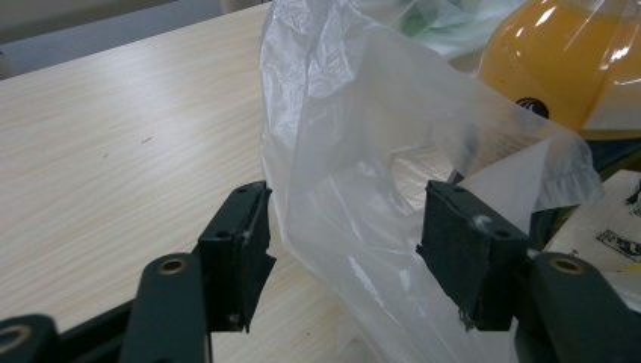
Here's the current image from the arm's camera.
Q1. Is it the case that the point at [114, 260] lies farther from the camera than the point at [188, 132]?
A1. No

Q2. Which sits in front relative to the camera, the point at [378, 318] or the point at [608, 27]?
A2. The point at [608, 27], by the look of it.

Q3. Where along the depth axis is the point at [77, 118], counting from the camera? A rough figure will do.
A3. It's roughly 297 mm from the lens.

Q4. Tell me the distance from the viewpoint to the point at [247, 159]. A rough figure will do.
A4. I'd estimate 253 mm.

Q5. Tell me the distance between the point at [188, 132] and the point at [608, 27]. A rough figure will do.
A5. Close to 269 mm.

